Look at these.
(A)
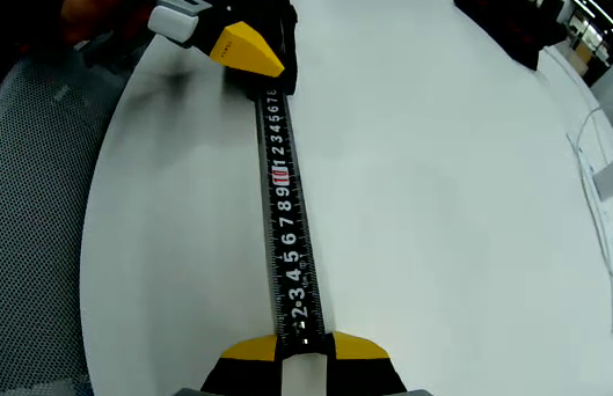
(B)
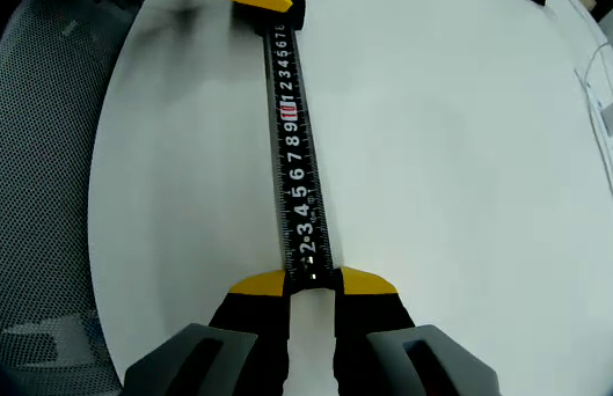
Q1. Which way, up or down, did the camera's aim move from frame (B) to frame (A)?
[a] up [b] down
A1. a

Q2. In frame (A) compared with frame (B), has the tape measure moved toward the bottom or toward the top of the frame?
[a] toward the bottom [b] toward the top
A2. a

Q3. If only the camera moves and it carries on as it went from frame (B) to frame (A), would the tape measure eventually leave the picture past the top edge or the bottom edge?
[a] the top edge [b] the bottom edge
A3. b

